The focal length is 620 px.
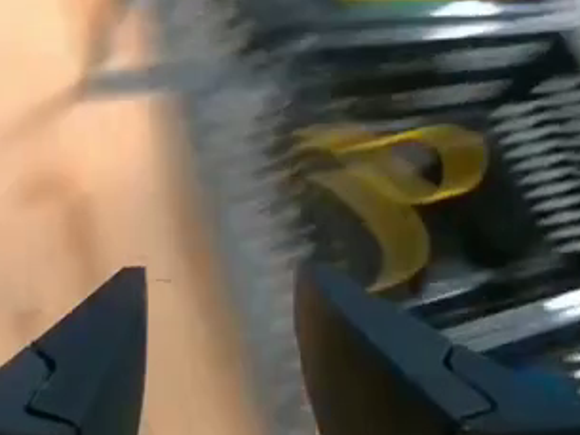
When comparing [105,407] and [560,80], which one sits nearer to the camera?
[105,407]

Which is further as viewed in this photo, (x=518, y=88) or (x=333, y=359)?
(x=518, y=88)

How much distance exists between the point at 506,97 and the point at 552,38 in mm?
31

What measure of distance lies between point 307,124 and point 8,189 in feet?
0.616

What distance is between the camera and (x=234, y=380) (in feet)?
1.191

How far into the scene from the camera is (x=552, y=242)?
0.997 feet

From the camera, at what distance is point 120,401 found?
0.254 ft

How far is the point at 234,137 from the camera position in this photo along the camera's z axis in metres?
0.258

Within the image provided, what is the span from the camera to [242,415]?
14.09 inches

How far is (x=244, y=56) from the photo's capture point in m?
0.264

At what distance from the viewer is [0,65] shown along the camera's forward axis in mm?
359

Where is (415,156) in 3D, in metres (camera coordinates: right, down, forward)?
(0.054, -0.028, 0.291)

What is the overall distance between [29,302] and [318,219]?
0.177m

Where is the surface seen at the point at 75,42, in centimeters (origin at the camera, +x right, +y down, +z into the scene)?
(-14.2, -11.6, 38.8)

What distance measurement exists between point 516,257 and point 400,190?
6.4cm

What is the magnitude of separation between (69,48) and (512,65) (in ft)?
0.858

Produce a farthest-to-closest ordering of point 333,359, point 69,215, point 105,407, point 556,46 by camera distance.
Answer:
point 69,215, point 556,46, point 333,359, point 105,407

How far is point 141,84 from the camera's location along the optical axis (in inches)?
15.74

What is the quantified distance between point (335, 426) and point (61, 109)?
330 millimetres

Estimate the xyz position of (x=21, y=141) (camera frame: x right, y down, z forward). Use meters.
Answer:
(-0.161, -0.046, 0.350)

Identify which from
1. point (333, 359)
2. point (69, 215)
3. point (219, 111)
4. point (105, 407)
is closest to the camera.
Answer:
point (105, 407)

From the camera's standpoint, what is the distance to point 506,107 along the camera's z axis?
12.39 inches

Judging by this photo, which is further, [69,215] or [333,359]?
[69,215]
